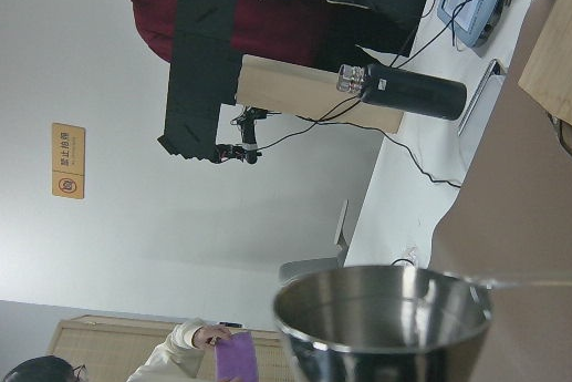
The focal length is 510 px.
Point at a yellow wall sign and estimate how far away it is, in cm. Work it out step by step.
Location: (66, 137)
Endpoints: (52, 161), (84, 161)
Apparent span = 84 - 52 = 32 px
Physical span: about 15.5 cm
Distance = focal length * physical span / apparent span = 510 * 15.5 / 32 = 247.0 cm
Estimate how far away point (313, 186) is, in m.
2.771
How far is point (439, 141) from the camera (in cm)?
100.3
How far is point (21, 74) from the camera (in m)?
2.361
